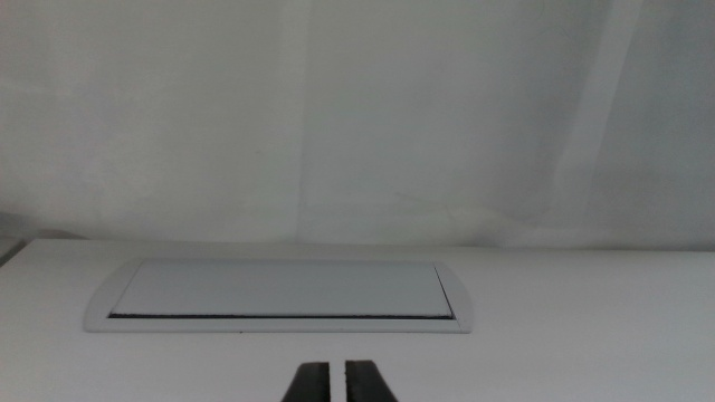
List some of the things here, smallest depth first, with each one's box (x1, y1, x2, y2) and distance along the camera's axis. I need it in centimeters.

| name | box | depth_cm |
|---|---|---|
| grey cable flap cover | [84, 258, 473, 333] | 47.9 |
| white fabric curtain | [0, 0, 715, 249] | 54.7 |

